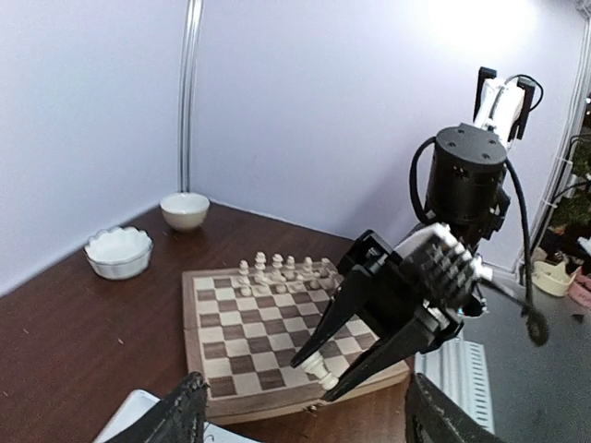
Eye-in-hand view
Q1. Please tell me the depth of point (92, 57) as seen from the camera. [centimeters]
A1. It's about 49.3 cm away.

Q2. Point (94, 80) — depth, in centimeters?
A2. Looks like 52.2 cm.

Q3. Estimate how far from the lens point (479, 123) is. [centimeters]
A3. Point (479, 123) sits about 32.6 cm away.

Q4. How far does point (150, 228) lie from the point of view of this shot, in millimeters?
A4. Roughly 689 mm.

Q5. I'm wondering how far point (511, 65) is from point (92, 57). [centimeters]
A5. Close to 93.2 cm.

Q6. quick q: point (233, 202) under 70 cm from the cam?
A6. no

